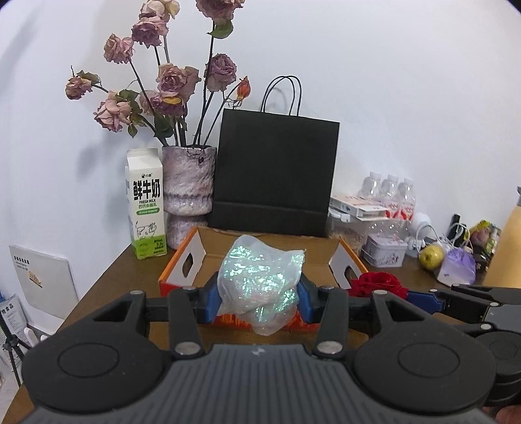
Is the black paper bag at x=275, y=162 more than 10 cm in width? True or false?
True
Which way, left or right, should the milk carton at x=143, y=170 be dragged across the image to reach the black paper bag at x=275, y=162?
Right
